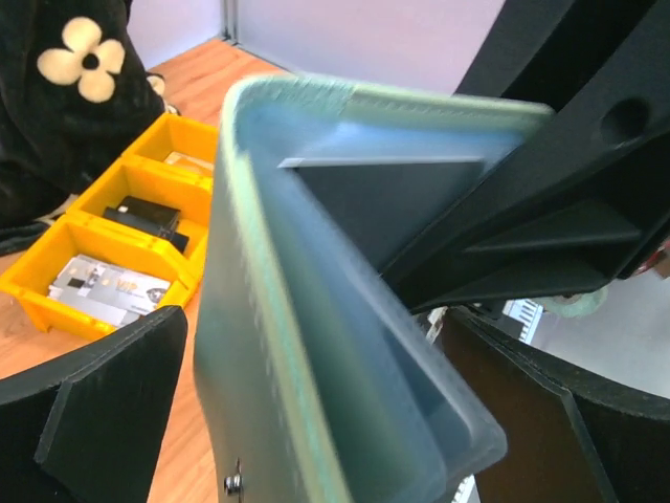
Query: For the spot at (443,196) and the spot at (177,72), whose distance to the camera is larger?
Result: The spot at (177,72).
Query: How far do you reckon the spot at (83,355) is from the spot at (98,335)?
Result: 431 millimetres.
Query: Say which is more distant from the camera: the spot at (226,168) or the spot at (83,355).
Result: The spot at (83,355).
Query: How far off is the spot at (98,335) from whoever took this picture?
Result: 470 millimetres.
